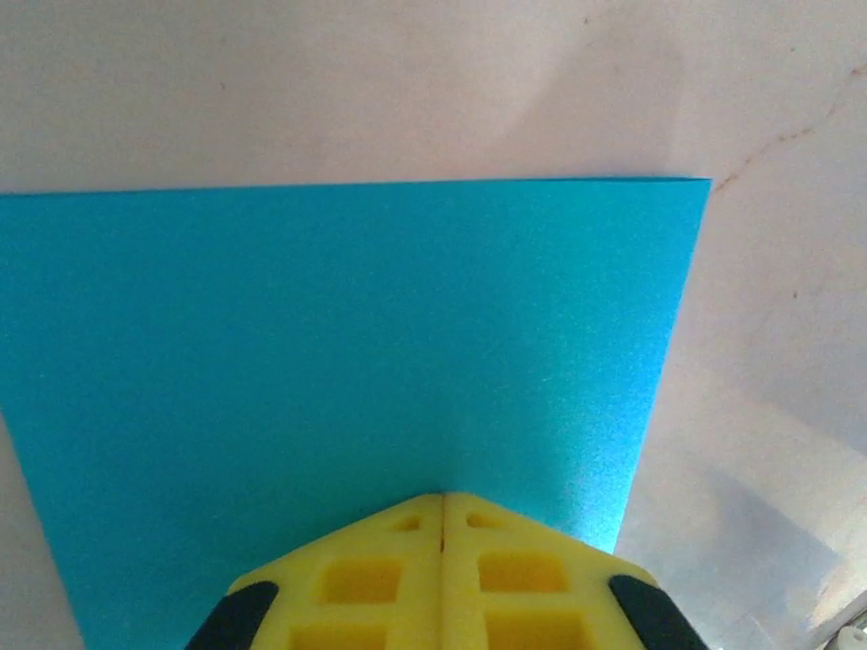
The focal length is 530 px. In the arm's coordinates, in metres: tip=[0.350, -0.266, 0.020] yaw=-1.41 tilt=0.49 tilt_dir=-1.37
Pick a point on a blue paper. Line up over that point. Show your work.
Blue paper: pixel (245, 369)
Spot straight below the gripper: (441, 519)
Offset right in the picture ≈ -0.027 m
Offset up in the picture ≈ 0.039 m
Picture right, in the arm's axes = (cos(yaw), sin(yaw)) = (cos(-1.41), sin(-1.41)) = (0.160, -0.987)
Picture up, in the arm's axes = (-sin(yaw), cos(yaw)) = (0.987, 0.160)
Move = offset right * picture right + offset up * picture up = -0.027 * (0.160, -0.987) + 0.039 * (0.987, 0.160) = (0.034, 0.033) m
New position = tip + move = (0.350, -0.266) + (0.034, 0.033) = (0.384, -0.233) m
Distance to move = sqrt(0.034^2 + 0.033^2) = 0.047 m
Already lined up (within 0.02 m)? 0.047 >= 0.02, so no
